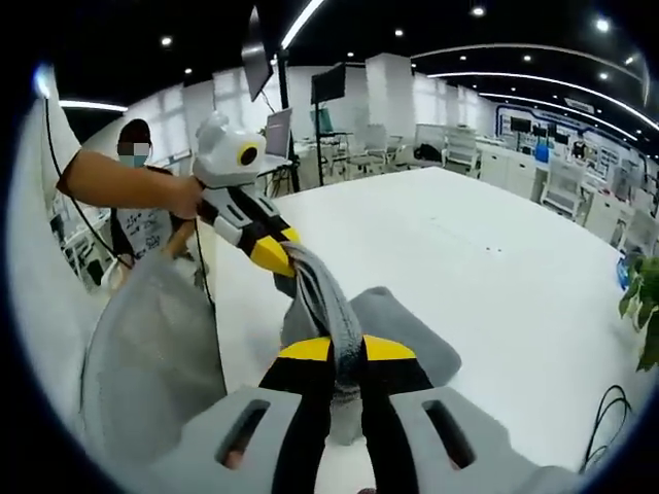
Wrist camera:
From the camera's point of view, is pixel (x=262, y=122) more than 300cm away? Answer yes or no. yes
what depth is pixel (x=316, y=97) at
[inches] 71.4in
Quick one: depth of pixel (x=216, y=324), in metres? 0.329m
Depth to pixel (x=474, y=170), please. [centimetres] 249.4cm
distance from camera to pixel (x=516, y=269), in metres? 0.377m
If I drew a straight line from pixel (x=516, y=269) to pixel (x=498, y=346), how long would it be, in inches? 9.1in
